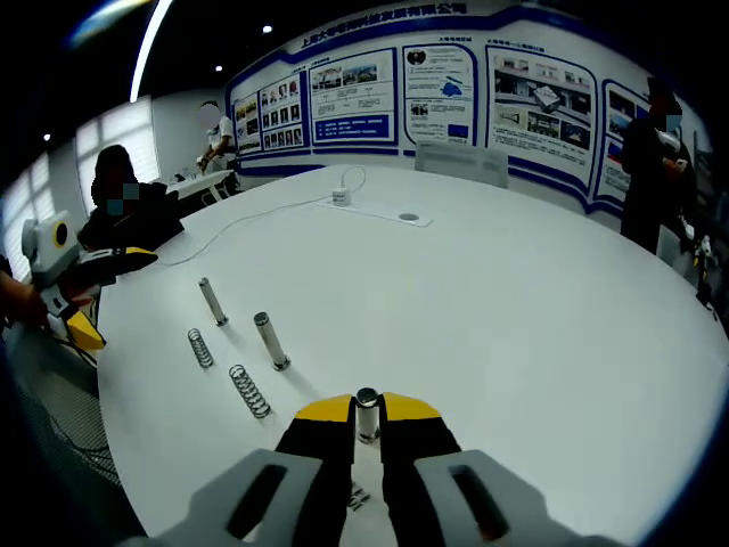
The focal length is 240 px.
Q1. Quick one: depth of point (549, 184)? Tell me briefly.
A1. Seen from the camera, point (549, 184) lies at a depth of 1414 millimetres.

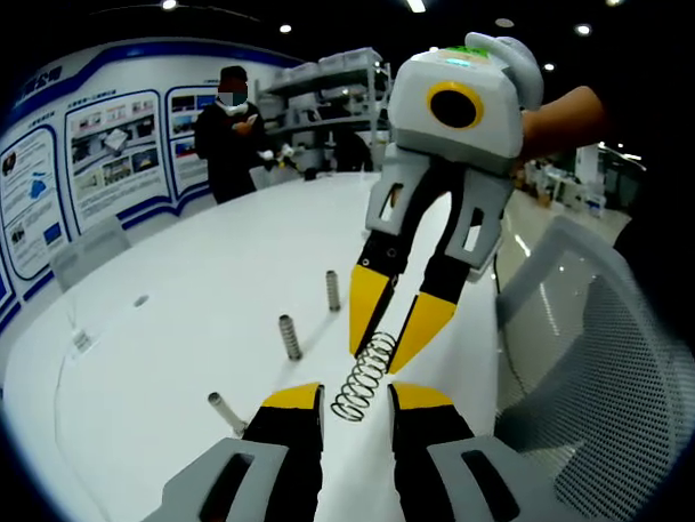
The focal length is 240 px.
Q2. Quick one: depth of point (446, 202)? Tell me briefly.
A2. Seen from the camera, point (446, 202) lies at a depth of 825 millimetres.

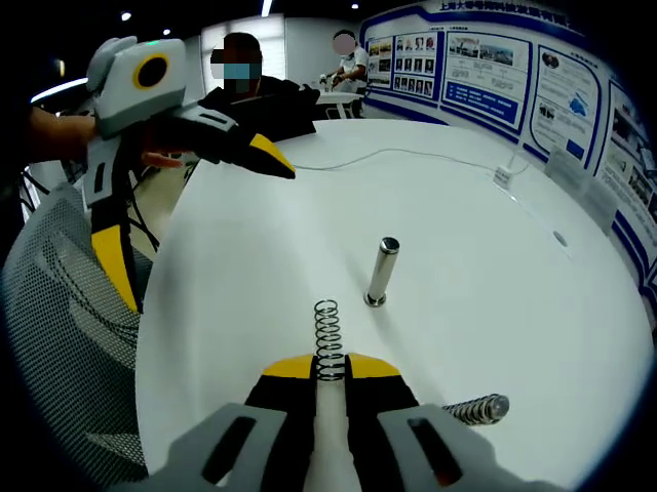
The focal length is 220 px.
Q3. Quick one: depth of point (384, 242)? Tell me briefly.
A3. Seen from the camera, point (384, 242) lies at a depth of 122 millimetres.

